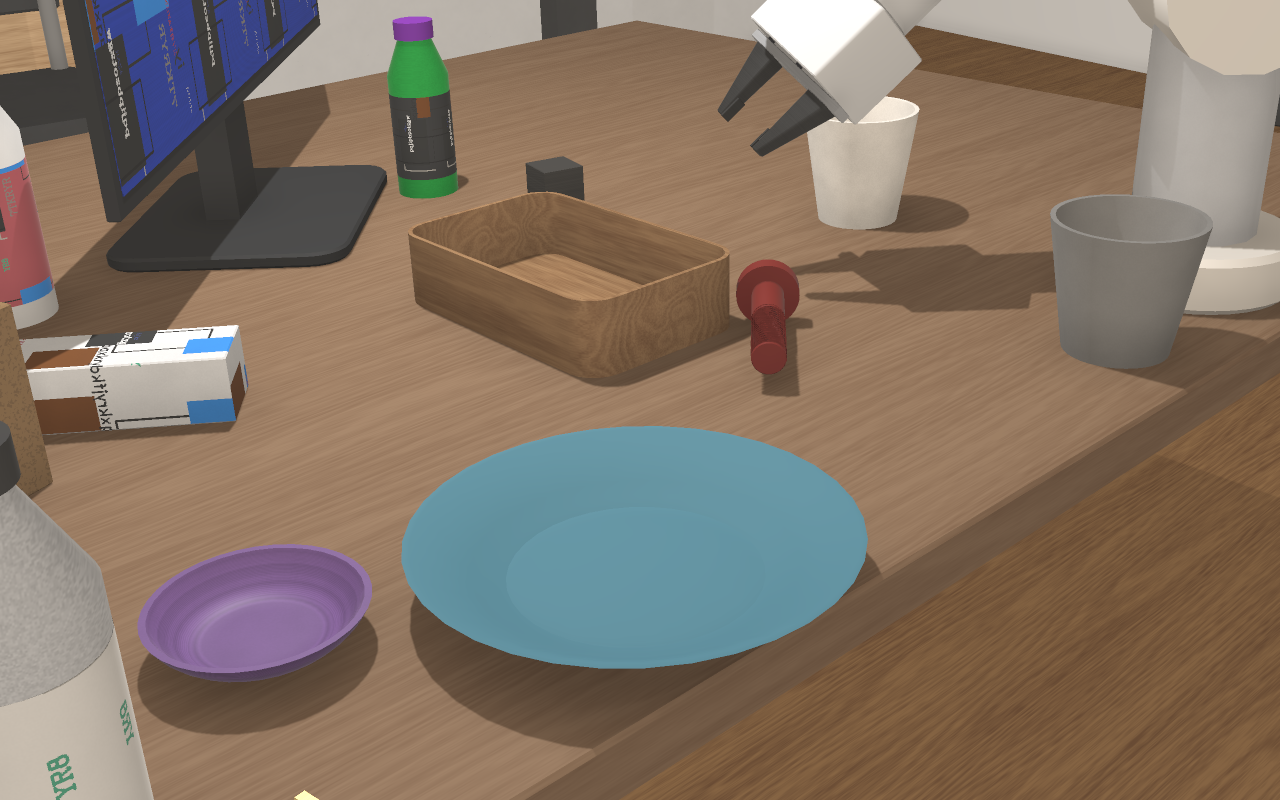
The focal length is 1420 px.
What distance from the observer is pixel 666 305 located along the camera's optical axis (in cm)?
80.8

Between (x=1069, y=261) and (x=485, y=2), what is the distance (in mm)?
3554

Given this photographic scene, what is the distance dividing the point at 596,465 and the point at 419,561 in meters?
0.12

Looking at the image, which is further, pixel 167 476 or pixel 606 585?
pixel 167 476

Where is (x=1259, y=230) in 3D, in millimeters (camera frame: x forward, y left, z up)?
(879, -385, 105)

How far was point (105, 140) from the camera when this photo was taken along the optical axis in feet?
2.49

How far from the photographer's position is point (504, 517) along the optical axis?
0.64m

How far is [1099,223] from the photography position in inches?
32.15

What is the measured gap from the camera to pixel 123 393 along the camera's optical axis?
0.74 m

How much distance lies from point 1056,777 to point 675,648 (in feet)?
3.25

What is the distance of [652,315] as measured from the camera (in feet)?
2.63

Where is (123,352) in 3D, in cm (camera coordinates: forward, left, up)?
(75.2, 27.4, 2.5)

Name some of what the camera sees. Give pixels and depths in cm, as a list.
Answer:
- bolt (767,308): 80.4 cm
- block (556,177): 105.6 cm

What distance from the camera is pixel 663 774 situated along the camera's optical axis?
1.43 m

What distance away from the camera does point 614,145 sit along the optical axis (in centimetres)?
123.2

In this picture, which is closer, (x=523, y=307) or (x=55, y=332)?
(x=523, y=307)

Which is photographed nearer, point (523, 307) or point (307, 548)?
point (307, 548)

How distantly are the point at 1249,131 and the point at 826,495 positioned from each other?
1.299 ft
